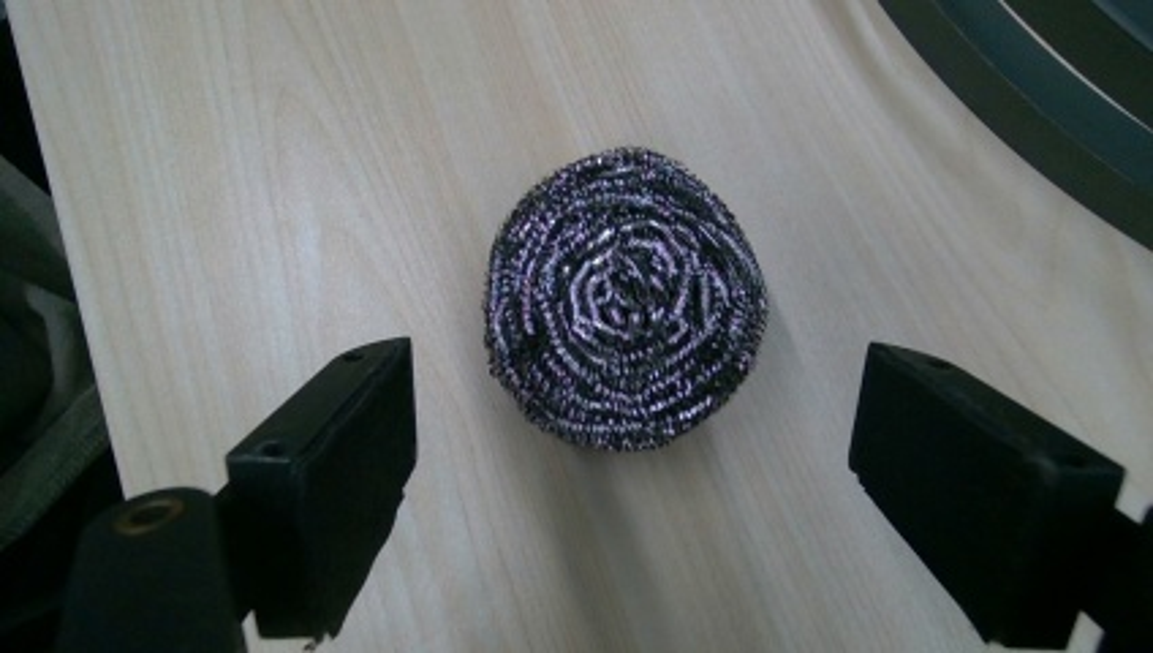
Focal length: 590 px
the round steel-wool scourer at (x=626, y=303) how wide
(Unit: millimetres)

58 millimetres.

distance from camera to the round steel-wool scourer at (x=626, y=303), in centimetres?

11.5 centimetres.

